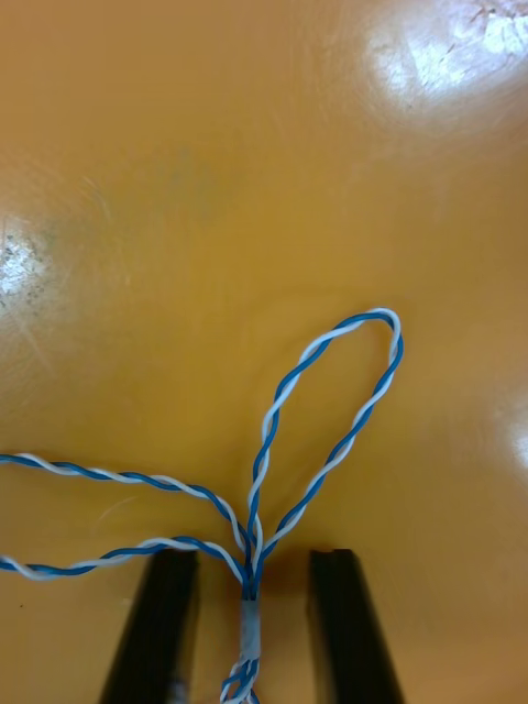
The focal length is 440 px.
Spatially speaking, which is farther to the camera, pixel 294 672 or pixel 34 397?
pixel 294 672

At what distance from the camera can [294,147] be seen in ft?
0.259

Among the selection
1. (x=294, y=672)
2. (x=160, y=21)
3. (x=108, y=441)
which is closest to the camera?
(x=160, y=21)

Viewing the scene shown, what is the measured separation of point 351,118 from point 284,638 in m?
0.121

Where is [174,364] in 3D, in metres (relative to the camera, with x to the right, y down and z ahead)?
(-0.016, 0.003, 0.089)

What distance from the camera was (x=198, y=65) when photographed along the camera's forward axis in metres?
0.075

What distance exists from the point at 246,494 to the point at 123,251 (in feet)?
0.192

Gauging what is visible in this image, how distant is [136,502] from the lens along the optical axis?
98mm

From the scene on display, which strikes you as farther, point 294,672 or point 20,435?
point 294,672

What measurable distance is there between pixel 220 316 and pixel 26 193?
1.66 inches

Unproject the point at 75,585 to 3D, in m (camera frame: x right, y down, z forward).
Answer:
(-0.043, 0.056, 0.103)

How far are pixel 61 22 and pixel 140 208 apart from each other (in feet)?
0.105

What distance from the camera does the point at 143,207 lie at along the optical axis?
8.1cm

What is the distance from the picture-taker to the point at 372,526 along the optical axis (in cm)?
10.2

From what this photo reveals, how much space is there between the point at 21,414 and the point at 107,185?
0.050 m

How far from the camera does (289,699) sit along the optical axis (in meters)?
0.117

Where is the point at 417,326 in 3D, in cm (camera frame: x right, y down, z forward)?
(3.4, -0.5, 8.9)

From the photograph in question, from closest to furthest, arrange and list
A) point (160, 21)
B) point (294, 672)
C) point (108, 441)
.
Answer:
point (160, 21)
point (108, 441)
point (294, 672)

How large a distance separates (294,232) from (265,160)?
14 mm

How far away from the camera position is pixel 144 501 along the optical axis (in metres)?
0.098

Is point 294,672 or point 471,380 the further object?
point 294,672

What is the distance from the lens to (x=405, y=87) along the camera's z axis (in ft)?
0.253

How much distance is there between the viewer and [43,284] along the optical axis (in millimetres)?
83
